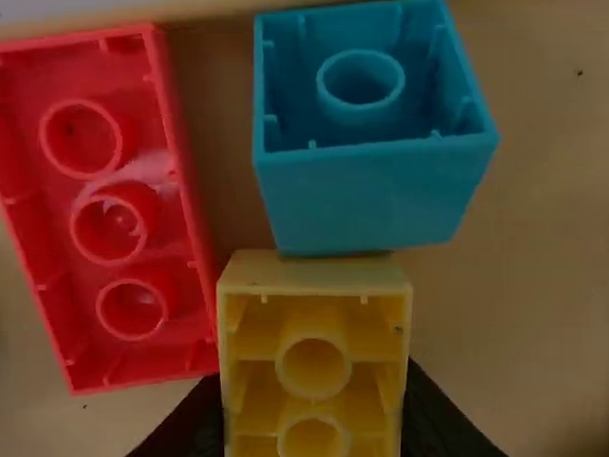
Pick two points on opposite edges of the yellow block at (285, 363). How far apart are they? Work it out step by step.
Real size ≈ 3.1 cm
Edges: (220, 363), (407, 363)
Size in pixels = 407 - 220 = 187 px
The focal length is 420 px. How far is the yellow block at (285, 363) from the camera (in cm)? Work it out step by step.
Depth = focal length × real size / size in pixels = 420 × 3.1 / 187 = 7.0 cm
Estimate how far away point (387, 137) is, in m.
0.07
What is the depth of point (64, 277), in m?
0.09
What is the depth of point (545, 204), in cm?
8.9
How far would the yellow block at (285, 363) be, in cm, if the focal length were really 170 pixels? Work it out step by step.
Depth = focal length × real size / size in pixels = 170 × 3.1 / 187 = 2.8 cm
